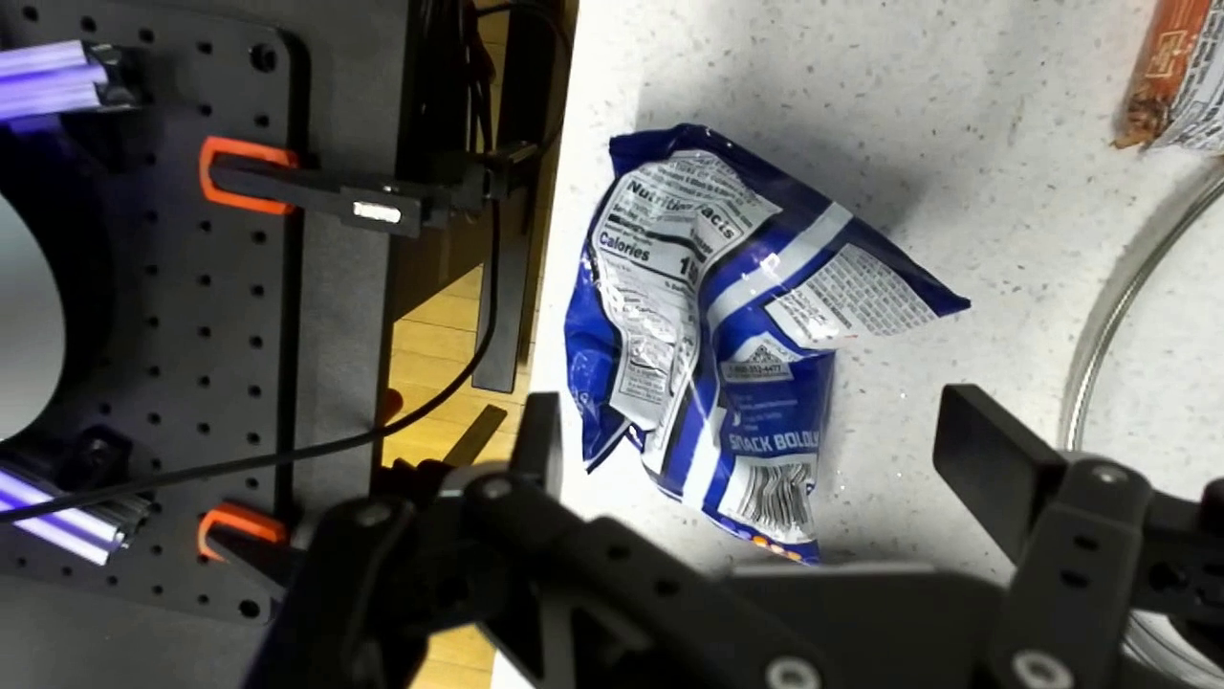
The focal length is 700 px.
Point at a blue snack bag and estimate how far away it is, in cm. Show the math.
Location: (737, 276)
Opposite edges: (645, 469), (810, 188)
Size in the image = sqrt((810 - 645)^2 + (469 - 188)^2) = 326 px
Real size ≈ 11.4 cm
Depth = focal length * real size / size in the image = 700 * 11.4 / 326 = 24.5 cm
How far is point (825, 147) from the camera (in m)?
0.260
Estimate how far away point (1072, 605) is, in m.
0.080
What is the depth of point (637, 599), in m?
0.084
